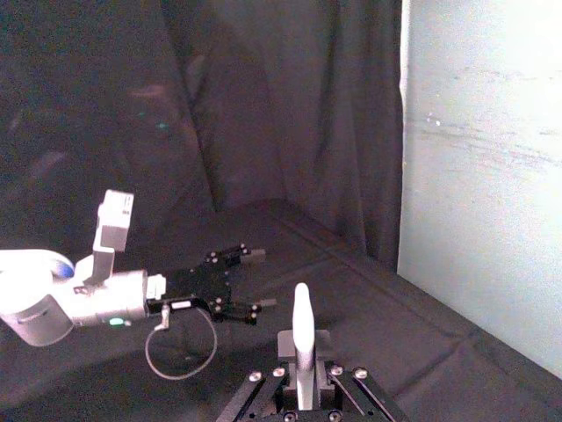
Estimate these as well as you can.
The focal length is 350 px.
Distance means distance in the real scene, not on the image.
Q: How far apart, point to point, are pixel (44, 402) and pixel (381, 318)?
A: Around 45.9cm
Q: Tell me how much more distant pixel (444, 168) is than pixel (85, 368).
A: Around 32.9cm
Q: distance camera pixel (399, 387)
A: Around 41.0cm
